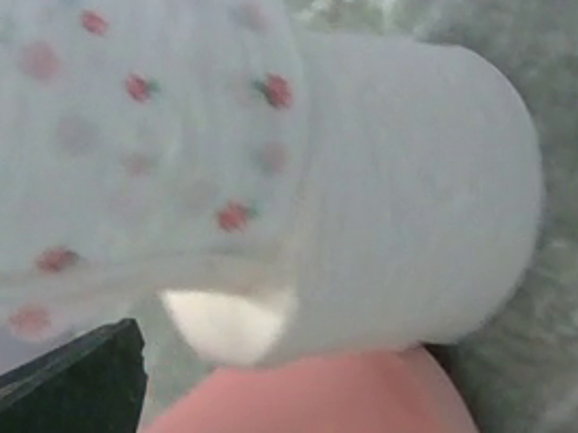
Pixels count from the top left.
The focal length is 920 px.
what depth is the spot at pixel (366,336) at
Measure in centimetres. A rough figure will do. Leave out the unit. -> 31
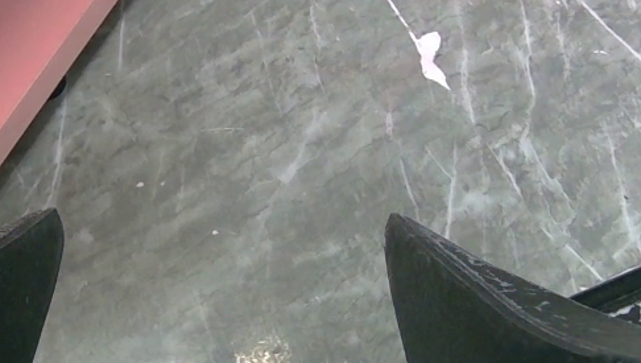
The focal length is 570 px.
what depth is the spot at pixel (604,86) at
Measure in centimetres. A rough figure will do. Leave out the unit. -> 27
